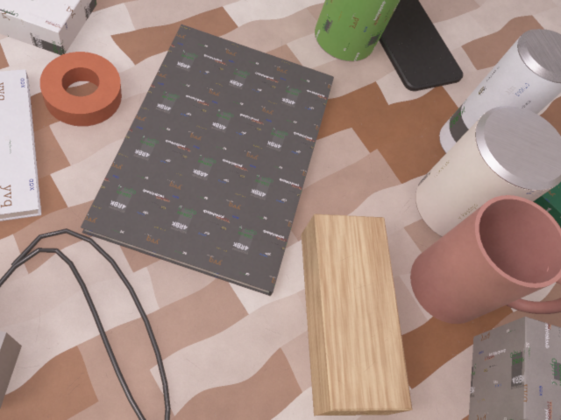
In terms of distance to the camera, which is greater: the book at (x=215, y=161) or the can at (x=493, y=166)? The book.
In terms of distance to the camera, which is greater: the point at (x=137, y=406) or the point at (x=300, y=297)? The point at (x=300, y=297).
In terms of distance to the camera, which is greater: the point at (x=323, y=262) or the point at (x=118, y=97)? The point at (x=118, y=97).
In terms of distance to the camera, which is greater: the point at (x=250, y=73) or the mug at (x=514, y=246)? The point at (x=250, y=73).
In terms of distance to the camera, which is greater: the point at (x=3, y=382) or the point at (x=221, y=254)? The point at (x=221, y=254).
